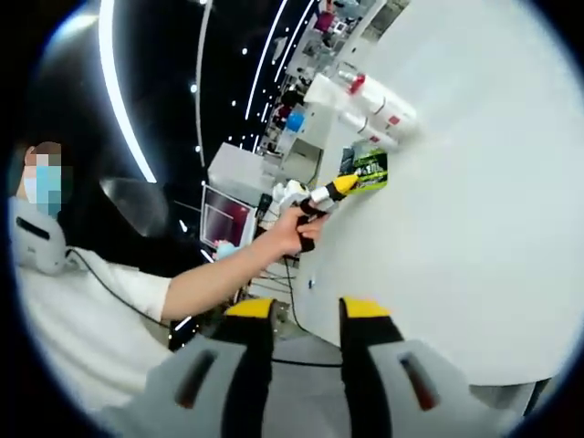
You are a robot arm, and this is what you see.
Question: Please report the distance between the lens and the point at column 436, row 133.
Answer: about 211 mm

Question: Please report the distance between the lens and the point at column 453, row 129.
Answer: about 178 mm

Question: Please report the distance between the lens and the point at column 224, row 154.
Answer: about 4608 mm

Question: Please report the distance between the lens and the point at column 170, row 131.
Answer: about 2413 mm

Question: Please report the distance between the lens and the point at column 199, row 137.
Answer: about 3398 mm

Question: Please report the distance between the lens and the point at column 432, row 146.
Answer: about 218 mm

